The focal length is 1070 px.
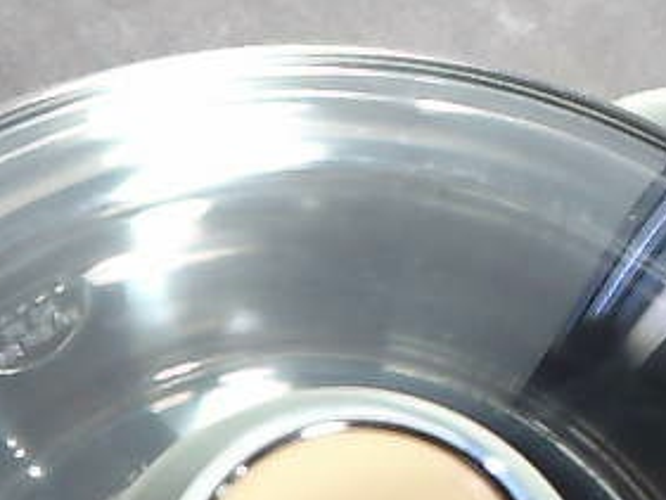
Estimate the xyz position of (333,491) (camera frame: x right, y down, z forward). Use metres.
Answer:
(0.000, 0.025, 0.110)

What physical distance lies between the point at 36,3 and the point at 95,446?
0.255 m

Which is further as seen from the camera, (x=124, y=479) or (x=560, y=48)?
(x=560, y=48)

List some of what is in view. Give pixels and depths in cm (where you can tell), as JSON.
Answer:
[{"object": "embossed oval logo", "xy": [24, 325], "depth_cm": 18.5}, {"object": "glass lid", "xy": [292, 475]}]

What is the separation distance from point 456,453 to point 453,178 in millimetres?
84

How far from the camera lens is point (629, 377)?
18.8 cm

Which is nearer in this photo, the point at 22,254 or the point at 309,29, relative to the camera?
the point at 22,254

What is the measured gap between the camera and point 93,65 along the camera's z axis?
0.390 metres

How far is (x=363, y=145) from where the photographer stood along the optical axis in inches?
7.44

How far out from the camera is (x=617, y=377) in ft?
0.620

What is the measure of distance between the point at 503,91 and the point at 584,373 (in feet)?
0.170

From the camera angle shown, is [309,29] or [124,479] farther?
[309,29]

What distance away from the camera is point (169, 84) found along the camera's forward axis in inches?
7.18

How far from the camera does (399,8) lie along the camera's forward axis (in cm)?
41.0

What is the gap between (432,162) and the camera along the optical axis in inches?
7.45

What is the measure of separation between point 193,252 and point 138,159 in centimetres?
1.9

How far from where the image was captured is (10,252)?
7.14 inches

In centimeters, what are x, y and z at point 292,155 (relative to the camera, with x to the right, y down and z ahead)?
(-0.7, -1.6, 18.9)
